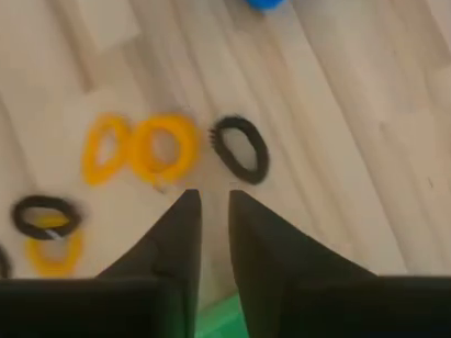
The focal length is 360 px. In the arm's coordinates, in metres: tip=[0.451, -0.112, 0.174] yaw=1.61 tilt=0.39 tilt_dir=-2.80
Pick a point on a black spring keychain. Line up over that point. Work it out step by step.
Black spring keychain: pixel (249, 176)
Going straight down, the gripper lands at: (220, 170)
Gap right in the picture: about 0.023 m
Gap up in the picture: about -0.004 m
Picture right, in the arm's axes = (cos(yaw), sin(yaw)) = (cos(1.61), sin(1.61)) = (-0.039, 0.999)
Picture up, in the arm's axes = (-sin(yaw), cos(yaw)) = (-0.999, -0.039)
Move = gap right * picture right + gap up * picture up = 0.023 * (-0.039, 0.999) + (-0.004) * (-0.999, -0.039) = (0.003, 0.023) m
Goal = tip + move = (0.451, -0.112) + (0.003, 0.023) = (0.454, -0.089) m
Length of the move = sqrt(0.003^2 + 0.023^2) = 0.023 m
Lined up already (within 0.02 m)? 0.023 >= 0.02, so no
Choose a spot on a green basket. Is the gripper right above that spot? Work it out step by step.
Green basket: pixel (225, 311)
Going straight down, the gripper lands at: (220, 170)
Gap right in the picture: about 0.004 m
Gap up in the picture: about -0.104 m
Picture right, in the arm's axes = (cos(yaw), sin(yaw)) = (cos(1.61), sin(1.61)) = (-0.039, 0.999)
Picture up, in the arm's axes = (-sin(yaw), cos(yaw)) = (-0.999, -0.039)
Move = gap right * picture right + gap up * picture up = 0.004 * (-0.039, 0.999) + (-0.104) * (-0.999, -0.039) = (0.104, 0.008) m
Goal = tip + move = (0.451, -0.112) + (0.104, 0.008) = (0.555, -0.104) m
Length of the move = sqrt(0.104^2 + 0.008^2) = 0.104 m
Lined up (within 0.02 m)? 0.104 >= 0.02, so no
